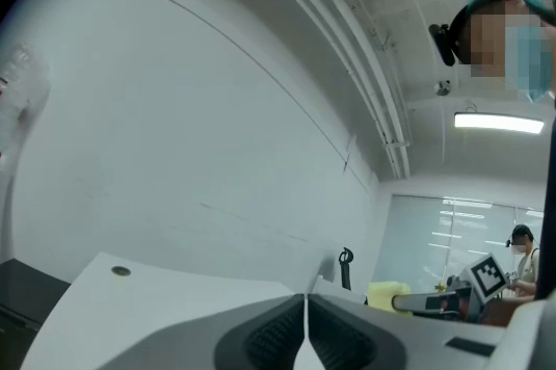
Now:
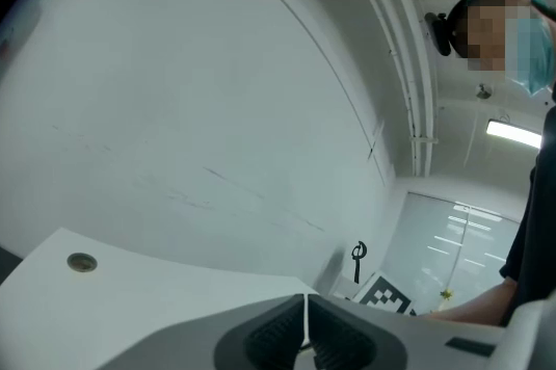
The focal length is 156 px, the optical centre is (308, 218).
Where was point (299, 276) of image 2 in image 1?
[289, 286]
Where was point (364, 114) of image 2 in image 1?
[333, 133]
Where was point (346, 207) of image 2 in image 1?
[327, 218]
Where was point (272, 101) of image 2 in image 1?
[244, 143]
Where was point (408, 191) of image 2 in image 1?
[393, 194]
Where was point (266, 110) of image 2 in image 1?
[240, 151]
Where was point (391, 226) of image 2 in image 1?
[380, 229]
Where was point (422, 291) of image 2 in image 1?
[419, 287]
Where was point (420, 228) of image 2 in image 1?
[408, 227]
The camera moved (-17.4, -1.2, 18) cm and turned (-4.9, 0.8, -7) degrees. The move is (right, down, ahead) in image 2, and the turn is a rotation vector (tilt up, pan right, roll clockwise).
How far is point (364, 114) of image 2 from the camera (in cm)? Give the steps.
Same point in image 1: (333, 133)
Lens distortion: too large to triangulate
Estimated depth ≈ 131.1 cm
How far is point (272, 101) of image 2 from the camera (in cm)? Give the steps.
Same point in image 1: (244, 143)
Lens distortion: too large to triangulate
Estimated depth ≈ 67.3 cm
